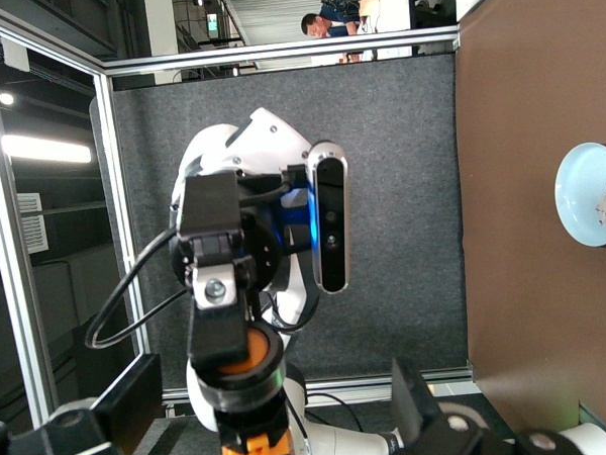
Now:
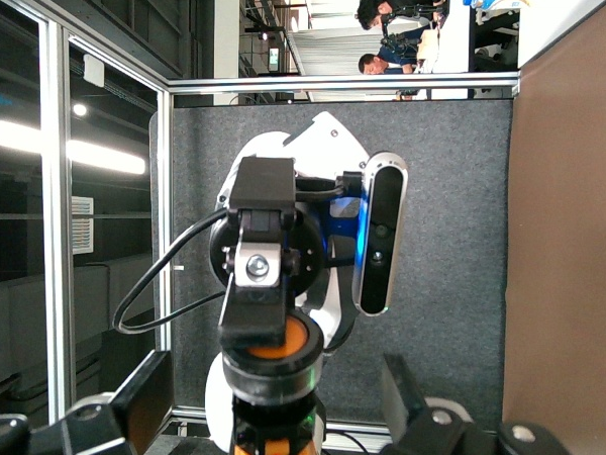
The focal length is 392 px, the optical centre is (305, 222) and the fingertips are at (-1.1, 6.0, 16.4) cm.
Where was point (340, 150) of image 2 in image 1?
[282, 144]
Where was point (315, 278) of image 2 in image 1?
[276, 269]
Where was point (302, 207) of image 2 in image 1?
[252, 210]
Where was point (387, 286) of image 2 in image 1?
[344, 266]
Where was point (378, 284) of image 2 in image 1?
[336, 265]
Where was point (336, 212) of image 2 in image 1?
[287, 203]
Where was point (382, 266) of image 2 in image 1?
[336, 248]
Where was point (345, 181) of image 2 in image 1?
[290, 175]
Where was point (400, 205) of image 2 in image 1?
[345, 191]
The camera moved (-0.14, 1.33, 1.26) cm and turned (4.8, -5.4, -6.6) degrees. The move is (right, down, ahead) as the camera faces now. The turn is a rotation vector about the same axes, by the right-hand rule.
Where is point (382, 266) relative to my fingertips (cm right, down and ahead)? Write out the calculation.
In image 1: (336, 248)
Lens distortion: small
Without the rotation = (336, 248) rotated by (-4.8, 5.4, 6.6) degrees = (369, 287)
Disparity in y = 287 - 266 = 21 px
Pixels from centre = 287 - 222 = 65 px
Depth = (focal length * move down - pixels from centre * move ahead) / disparity = (392 * 1.33 - 65 * 1.26) / 21 = (521.36 - 81.9) / 21 = 439.46 / 21 = 20.9 cm
Right of the camera = (x - centre x) * depth / focal length = (382 - 305) * 20.9 / 392 = 4.1 cm
Down from the camera = (y - centre y) * depth / focal length = (266 - 222) * 20.9 / 392 = 2.3 cm
From the fingertips = (right, down, depth) - fingertips = (4.1, 2.3, 20.9) - (-1.1, 6.0, 16.4) = (5.2, -3.7, 4.5) cm
Between the fingers? no
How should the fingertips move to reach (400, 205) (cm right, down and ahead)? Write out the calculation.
In image 1: (345, 191)
Lens distortion: small
Without the rotation = (345, 191) rotated by (-4.8, 5.4, 6.6) degrees = (384, 231)
Disparity in y = 231 - 205 = 26 px
Pixels from centre = 231 - 222 = 9 px
Depth = (focal length * move down - pixels from centre * move ahead) / disparity = (392 * 1.33 - 9 * 1.26) / 26 = (521.36 - 11.34) / 26 = 510.02 / 26 = 19.6 cm
Right of the camera = (x - centre x) * depth / focal length = (400 - 305) * 19.6 / 392 = 4.8 cm
Down from the camera = (y - centre y) * depth / focal length = (205 - 222) * 19.6 / 392 = -0.9 cm
From the fingertips = (right, down, depth) - fingertips = (4.8, -0.9, 19.6) - (-1.1, 6.0, 16.4) = (5.9, -6.9, 3.2) cm
Between the fingers? no
